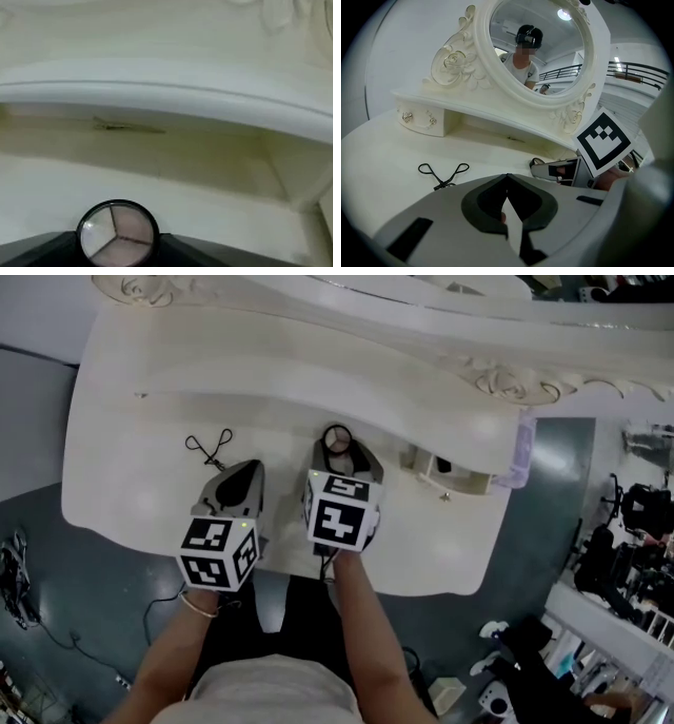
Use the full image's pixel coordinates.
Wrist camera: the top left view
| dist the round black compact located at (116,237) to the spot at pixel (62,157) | 11.0 centimeters |
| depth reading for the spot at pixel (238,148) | 19.7 centimeters |
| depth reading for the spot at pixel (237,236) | 11.6 centimeters |
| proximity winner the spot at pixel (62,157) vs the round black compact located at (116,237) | the round black compact located at (116,237) |
